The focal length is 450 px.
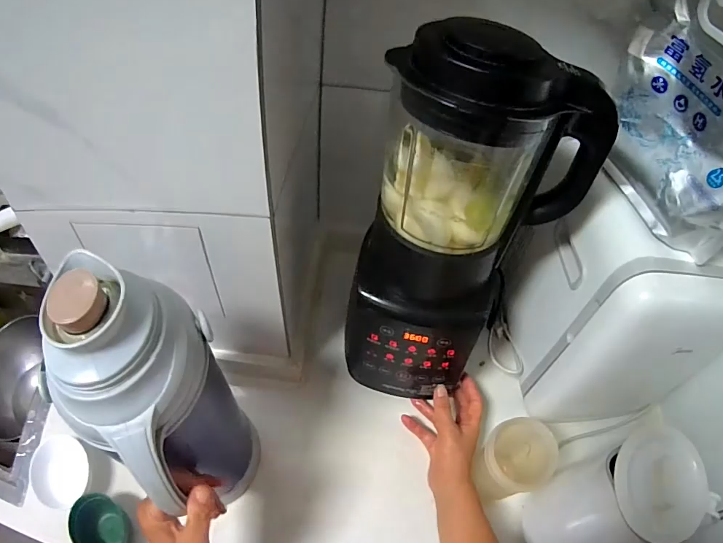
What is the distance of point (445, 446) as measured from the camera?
0.51 meters

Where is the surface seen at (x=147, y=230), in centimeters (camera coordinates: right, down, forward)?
(-32.4, -7.1, 62.4)

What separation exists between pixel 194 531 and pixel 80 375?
0.16 metres

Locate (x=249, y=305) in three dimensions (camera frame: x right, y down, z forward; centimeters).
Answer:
(-14.2, 4.1, 55.8)

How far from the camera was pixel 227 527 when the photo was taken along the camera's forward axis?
50.0cm

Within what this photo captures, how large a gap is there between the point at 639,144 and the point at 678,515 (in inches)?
15.80

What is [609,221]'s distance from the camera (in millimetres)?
439

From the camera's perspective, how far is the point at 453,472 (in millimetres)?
484

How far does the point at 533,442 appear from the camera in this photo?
497mm

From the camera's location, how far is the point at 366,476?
1.806 feet

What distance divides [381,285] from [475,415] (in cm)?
21.5

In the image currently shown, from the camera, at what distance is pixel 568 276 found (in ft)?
1.61

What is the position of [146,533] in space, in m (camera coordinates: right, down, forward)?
(-0.193, 0.217, 0.307)

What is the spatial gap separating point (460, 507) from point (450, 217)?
0.32m

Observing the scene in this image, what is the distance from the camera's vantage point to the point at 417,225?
0.43 m

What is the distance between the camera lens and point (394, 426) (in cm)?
59.8
